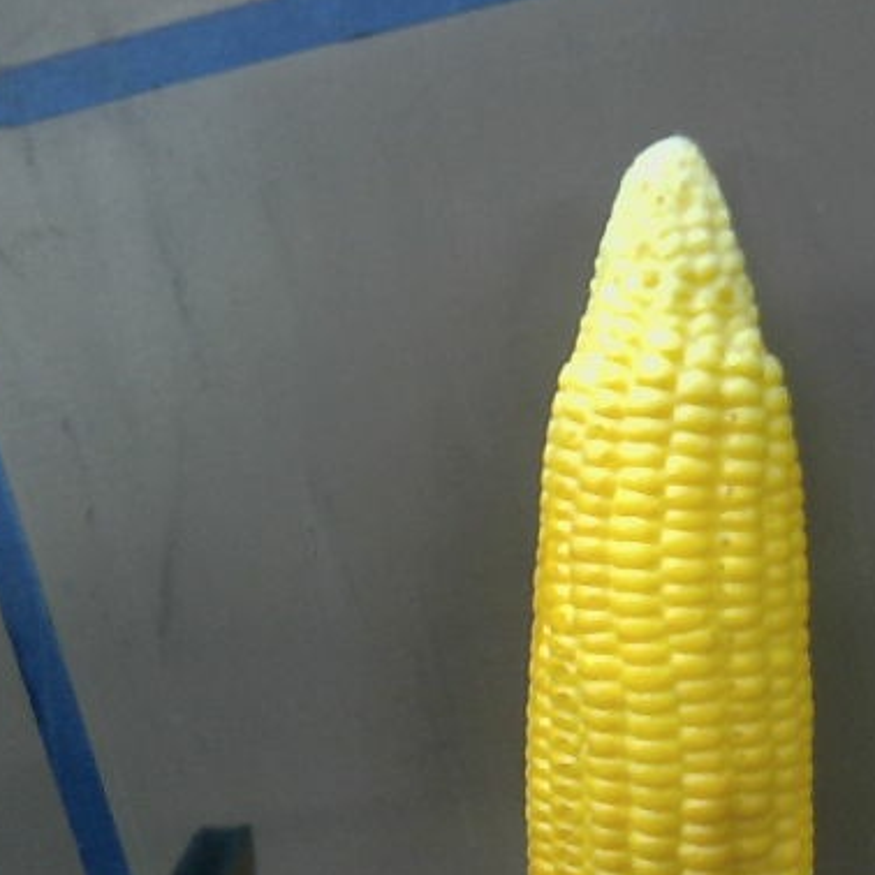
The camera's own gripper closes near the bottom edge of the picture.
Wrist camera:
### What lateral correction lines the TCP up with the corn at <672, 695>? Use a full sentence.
To be in line with the corn at <672, 695>, the fingertips should slide 1.5 centimetres right.

